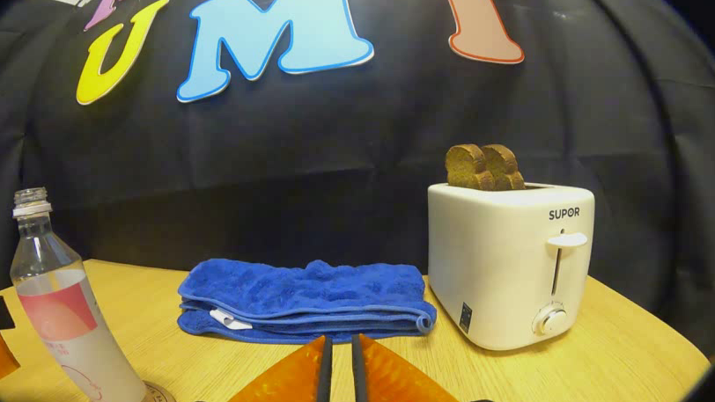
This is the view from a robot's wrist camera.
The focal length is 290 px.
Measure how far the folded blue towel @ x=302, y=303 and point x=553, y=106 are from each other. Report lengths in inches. 21.4 in
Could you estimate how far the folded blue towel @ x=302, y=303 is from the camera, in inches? 11.1 in
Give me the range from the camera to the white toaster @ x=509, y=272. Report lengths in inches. 7.5 in
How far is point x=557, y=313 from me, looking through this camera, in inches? 6.9 in
